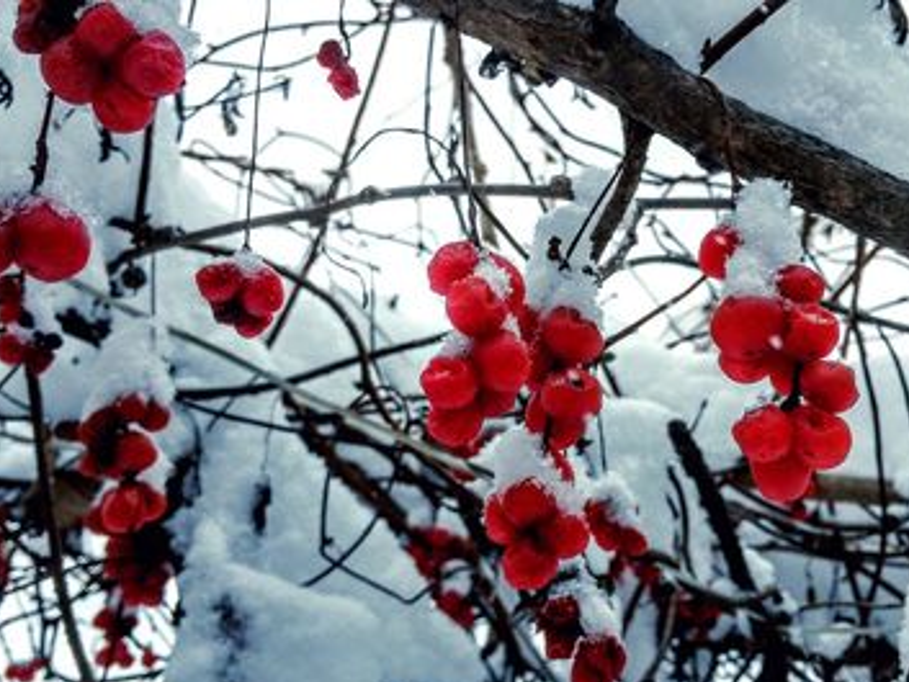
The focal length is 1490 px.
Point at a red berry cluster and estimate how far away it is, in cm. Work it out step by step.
Position in the image: (789, 369)
Edges: (732, 230), (807, 492)
Size in pixels = √((807 - 732)² + (492 - 230)²) = 273 px
Physical size ≈ 3.5 cm
Distance from the camera = focal length × physical size / size in pixels = 1490 × 3.5 / 273 = 19.1 cm
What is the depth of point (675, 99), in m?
0.22
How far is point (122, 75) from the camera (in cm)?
19.9
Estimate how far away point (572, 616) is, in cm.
23.5
